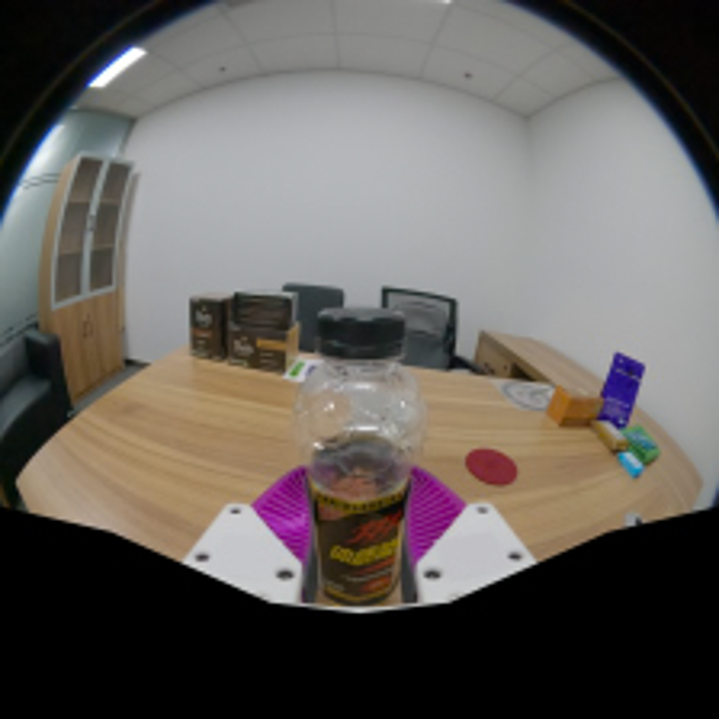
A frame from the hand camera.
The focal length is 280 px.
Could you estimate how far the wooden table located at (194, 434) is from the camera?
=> 34.9 centimeters
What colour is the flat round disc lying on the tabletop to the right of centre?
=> Dark red
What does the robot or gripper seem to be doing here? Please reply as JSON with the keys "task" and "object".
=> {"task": "grasping or holding an object at a table", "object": "clear bottle with a dark lid"}
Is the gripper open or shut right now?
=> It looks partly open, with its two sides spread around a bottle.
